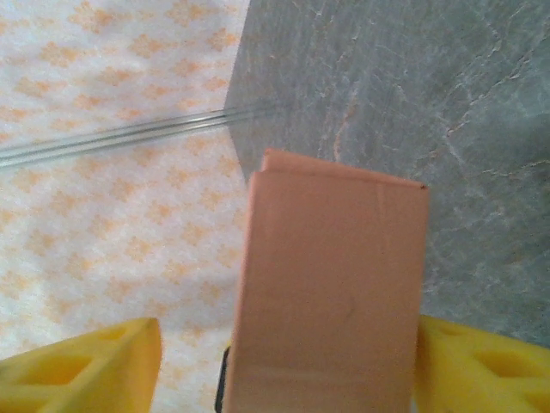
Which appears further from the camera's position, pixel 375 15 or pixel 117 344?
pixel 375 15

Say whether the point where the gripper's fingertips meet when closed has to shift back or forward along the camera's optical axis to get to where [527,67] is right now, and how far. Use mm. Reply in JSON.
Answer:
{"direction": "forward", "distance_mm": 82}

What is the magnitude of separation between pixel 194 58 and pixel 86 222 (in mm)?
429

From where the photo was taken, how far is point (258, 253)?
77 millimetres

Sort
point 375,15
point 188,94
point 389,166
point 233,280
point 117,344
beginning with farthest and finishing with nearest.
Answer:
point 233,280
point 188,94
point 389,166
point 375,15
point 117,344

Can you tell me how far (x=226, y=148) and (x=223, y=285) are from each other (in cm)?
33.7

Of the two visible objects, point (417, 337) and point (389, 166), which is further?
point (389, 166)

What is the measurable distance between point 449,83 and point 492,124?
4.1cm

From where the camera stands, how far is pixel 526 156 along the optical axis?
188mm

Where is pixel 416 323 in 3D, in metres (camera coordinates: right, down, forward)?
(0.031, 0.027, 0.075)

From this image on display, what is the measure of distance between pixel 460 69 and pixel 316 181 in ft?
0.62

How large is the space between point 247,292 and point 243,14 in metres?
0.55

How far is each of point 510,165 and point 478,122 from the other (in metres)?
0.03

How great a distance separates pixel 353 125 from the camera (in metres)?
0.34

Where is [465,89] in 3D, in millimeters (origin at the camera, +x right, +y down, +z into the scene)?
(119, -72, 212)

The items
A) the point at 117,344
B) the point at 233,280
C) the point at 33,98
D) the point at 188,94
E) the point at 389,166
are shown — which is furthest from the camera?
the point at 233,280

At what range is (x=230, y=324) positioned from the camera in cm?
77.6

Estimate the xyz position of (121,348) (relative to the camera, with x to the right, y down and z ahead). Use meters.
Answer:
(-0.034, 0.032, 0.073)

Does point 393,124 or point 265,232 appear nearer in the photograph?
point 265,232

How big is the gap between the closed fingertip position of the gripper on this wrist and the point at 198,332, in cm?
73.2

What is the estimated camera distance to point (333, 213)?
0.08 metres

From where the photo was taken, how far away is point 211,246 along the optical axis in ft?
2.62

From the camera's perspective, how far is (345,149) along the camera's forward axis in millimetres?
363

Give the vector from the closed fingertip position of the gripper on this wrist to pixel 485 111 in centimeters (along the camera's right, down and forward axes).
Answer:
(12.6, -9.1, 11.0)

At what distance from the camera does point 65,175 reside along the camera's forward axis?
2.437 ft

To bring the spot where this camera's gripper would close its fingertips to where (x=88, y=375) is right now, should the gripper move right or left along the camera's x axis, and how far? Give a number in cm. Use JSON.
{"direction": "left", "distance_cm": 3.6}

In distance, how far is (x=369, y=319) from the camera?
0.08 metres
